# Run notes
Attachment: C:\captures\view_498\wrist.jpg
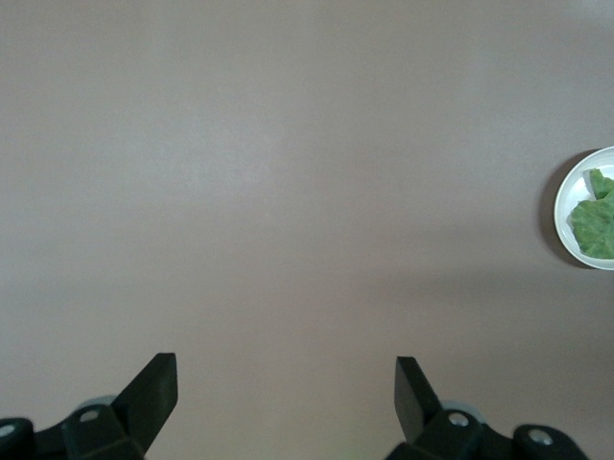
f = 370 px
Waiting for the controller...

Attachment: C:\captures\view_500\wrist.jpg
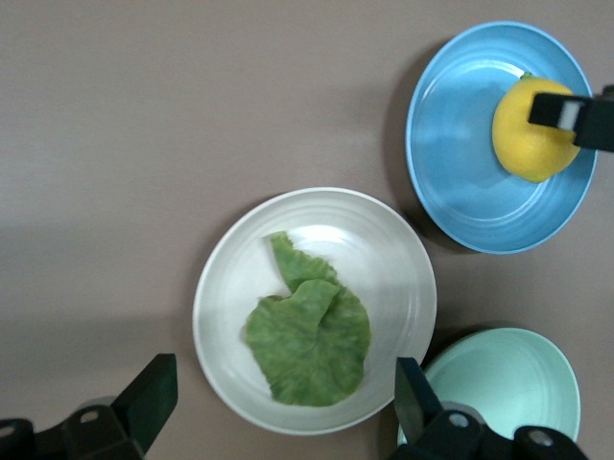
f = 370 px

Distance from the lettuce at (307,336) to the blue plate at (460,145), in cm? 21 cm
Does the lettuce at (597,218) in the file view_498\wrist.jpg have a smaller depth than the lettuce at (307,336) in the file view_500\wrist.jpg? Nope
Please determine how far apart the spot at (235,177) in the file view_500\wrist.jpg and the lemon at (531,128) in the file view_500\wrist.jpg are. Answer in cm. 24 cm
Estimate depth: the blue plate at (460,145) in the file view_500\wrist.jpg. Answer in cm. 33 cm
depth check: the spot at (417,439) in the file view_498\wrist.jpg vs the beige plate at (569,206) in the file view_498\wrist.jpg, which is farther The beige plate at (569,206) in the file view_498\wrist.jpg
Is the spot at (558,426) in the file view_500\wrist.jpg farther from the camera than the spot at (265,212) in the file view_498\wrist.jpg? Nope
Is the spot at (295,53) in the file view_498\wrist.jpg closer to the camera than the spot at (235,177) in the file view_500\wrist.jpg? Nope
